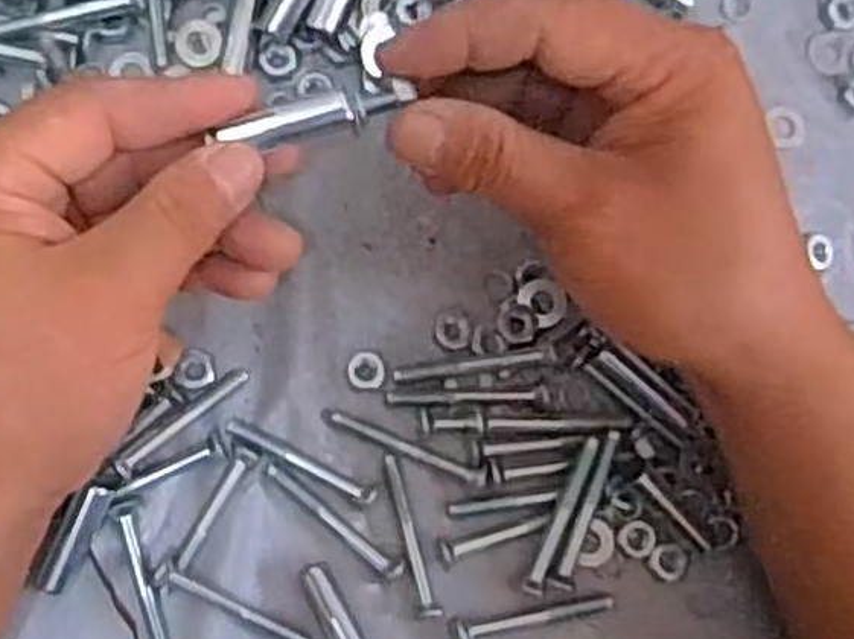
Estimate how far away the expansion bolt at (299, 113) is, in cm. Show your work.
Opposite edges: (212, 142), (411, 92)
Actual size: about 5.8 cm
Size in pixels = sqrt((411 - 212)^2 + (142 - 92)^2) = 205 px
Focal length: about 1070 px
Distance = focal length * actual size / size in pixels = 1070 * 5.8 / 205 = 30.3 cm
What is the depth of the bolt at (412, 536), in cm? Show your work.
Opposite edges: (385, 455), (430, 617)
Actual size: about 5.7 cm
Size in pixels = sqrt((430 - 385)^2 + (617 - 455)^2) = 168 px
Distance = focal length * actual size / size in pixels = 1070 * 5.7 / 168 = 36.3 cm
